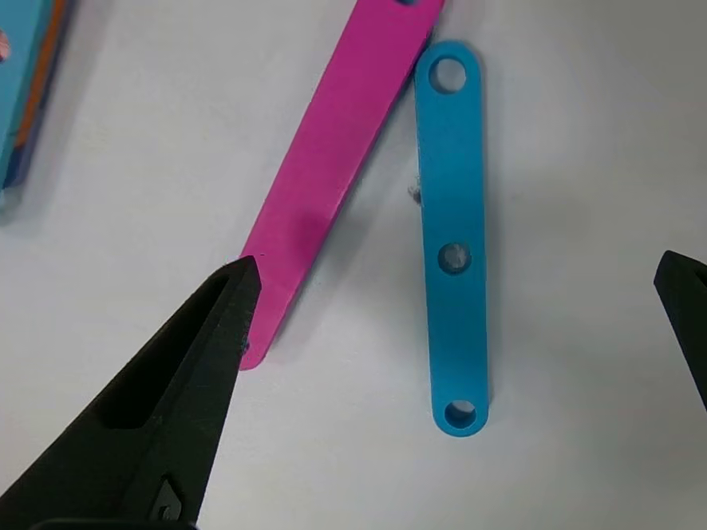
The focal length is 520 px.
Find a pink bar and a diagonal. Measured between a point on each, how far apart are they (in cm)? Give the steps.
Pink bar: pixel (334, 160), depth ≈ 14.3 cm
Diagonal: pixel (454, 240), depth ≈ 14.9 cm
Offset in the image plane ≈ 4.0 cm
Depth offset = 14.9 - 14.3 = 0.6 cm
Straight-line distance = √(offset in the image plane² + depth offset²) = √(4.0² + 0.6²) = 4.0 cm
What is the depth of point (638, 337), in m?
0.162
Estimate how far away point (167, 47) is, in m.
0.147
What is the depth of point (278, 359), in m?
0.173
